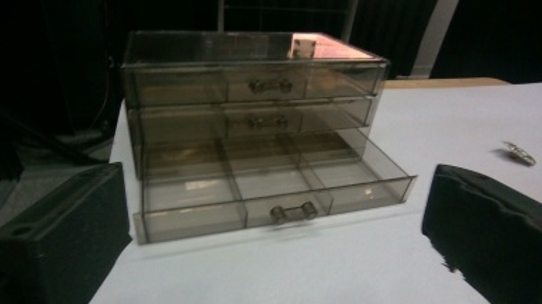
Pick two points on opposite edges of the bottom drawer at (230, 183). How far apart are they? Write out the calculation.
Real size: about 22.9 cm
Edge pixels: (142, 196), (390, 160)
Size in pixels = sqrt((390 - 142)^2 + (196 - 160)^2) = 251 px
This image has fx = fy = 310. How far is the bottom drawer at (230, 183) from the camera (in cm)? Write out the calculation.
Distance = focal length * real size / size in pixels = 310 * 22.9 / 251 = 28.3 cm
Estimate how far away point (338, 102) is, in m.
0.29
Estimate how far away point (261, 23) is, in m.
1.93
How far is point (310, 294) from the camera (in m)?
0.20
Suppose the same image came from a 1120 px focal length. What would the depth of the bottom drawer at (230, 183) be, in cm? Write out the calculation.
Distance = focal length * real size / size in pixels = 1120 * 22.9 / 251 = 102.2 cm
